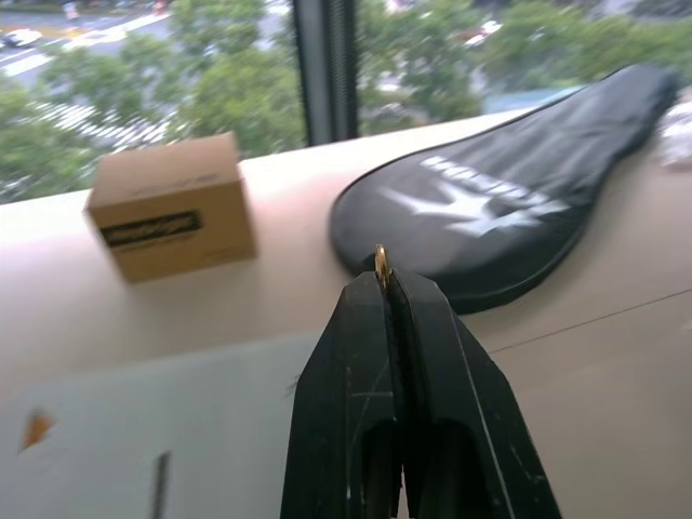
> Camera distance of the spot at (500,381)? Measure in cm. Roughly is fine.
6 centimetres
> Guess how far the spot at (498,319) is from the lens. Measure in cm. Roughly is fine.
30 centimetres
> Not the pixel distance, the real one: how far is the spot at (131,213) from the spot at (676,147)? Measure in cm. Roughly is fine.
53 centimetres
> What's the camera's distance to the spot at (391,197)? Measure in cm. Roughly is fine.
39 centimetres
